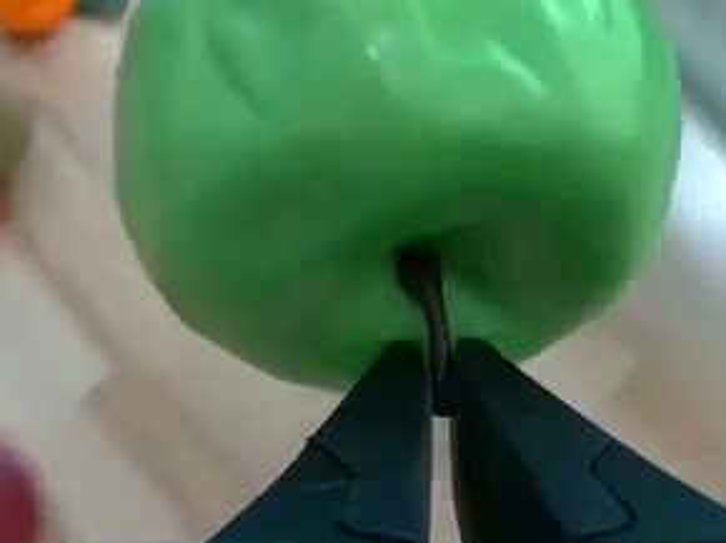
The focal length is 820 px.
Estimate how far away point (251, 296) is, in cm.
11.5
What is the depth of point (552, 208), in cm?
10.7
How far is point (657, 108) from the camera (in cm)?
11.3
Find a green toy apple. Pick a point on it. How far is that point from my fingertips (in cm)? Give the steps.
Where the fingertips would meet: at (456, 387), depth ≈ 10.9 cm
Green toy apple: at (394, 98), depth ≈ 9.6 cm
Forward = object depth − fingertip depth = 9.6 − 10.9 = -1.3 cm
Right of the fingertips ≈ -0.9 cm
Down from the fingertips ≈ -3.6 cm
Distance = √(forward² + right² + down²) = √((-1.3)² + (-0.9)² + (-3.6)²) = 3.9 cm
